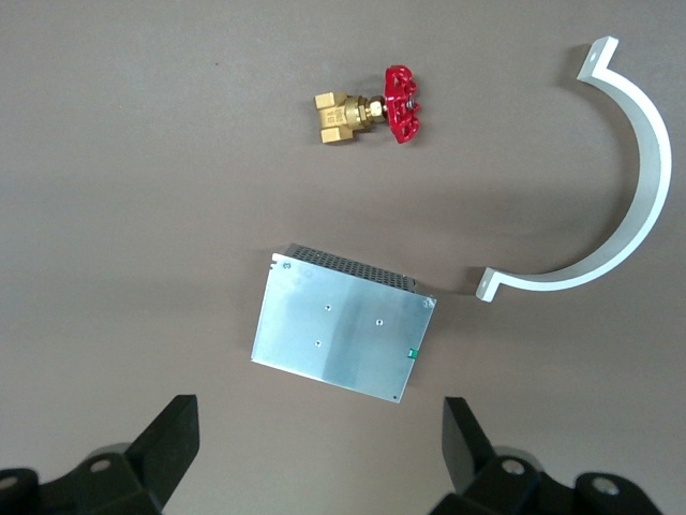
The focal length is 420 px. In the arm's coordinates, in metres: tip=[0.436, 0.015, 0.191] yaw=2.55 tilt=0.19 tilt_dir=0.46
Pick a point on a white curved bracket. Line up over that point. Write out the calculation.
White curved bracket: pixel (632, 205)
Going straight down, the gripper lands at: (352, 290)
Offset right in the image: about 0.213 m
Offset up in the image: about 0.060 m
Image right, in the arm's axes = (cos(yaw), sin(yaw)) = (cos(2.55), sin(2.55)) = (-0.830, 0.558)
Image up, in the arm's axes = (-sin(yaw), cos(yaw)) = (-0.558, -0.830)
Move = offset right * image right + offset up * image up = 0.213 * (-0.830, 0.558) + 0.060 * (-0.558, -0.830) = (-0.210, 0.069) m
New position = tip + move = (0.436, 0.015) + (-0.210, 0.069) = (0.226, 0.084) m
Length of the move = sqrt((-0.210)^2 + 0.069^2) = 0.221 m
Lined up to begin with (within 0.02 m)? 0.221 >= 0.02, so no
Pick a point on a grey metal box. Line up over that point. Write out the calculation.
Grey metal box: pixel (343, 334)
Going straight down, the gripper lands at: (352, 290)
Offset right in the image: about -0.008 m
Offset up in the image: about -0.037 m
Image right, in the arm's axes = (cos(yaw), sin(yaw)) = (cos(2.55), sin(2.55)) = (-0.830, 0.558)
Image up, in the arm's axes = (-sin(yaw), cos(yaw)) = (-0.558, -0.830)
Move = offset right * image right + offset up * image up = -0.008 * (-0.830, 0.558) + (-0.037) * (-0.558, -0.830) = (0.027, 0.026) m
New position = tip + move = (0.436, 0.015) + (0.027, 0.026) = (0.463, 0.041) m
Length of the move = sqrt(0.027^2 + 0.026^2) = 0.037 m
Lined up to begin with (within 0.02 m)? 0.037 >= 0.02, so no
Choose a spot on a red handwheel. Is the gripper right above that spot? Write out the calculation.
Red handwheel: pixel (400, 104)
Going straight down, the gripper lands at: (352, 290)
Offset right in the image: about 0.034 m
Offset up in the image: about 0.132 m
Image right, in the arm's axes = (cos(yaw), sin(yaw)) = (cos(2.55), sin(2.55)) = (-0.830, 0.558)
Image up, in the arm's axes = (-sin(yaw), cos(yaw)) = (-0.558, -0.830)
Move = offset right * image right + offset up * image up = 0.034 * (-0.830, 0.558) + 0.132 * (-0.558, -0.830) = (-0.102, -0.091) m
New position = tip + move = (0.436, 0.015) + (-0.102, -0.091) = (0.334, -0.076) m
Length of the move = sqrt((-0.102)^2 + (-0.091)^2) = 0.137 m
Lined up (within 0.02 m)? 0.137 >= 0.02, so no
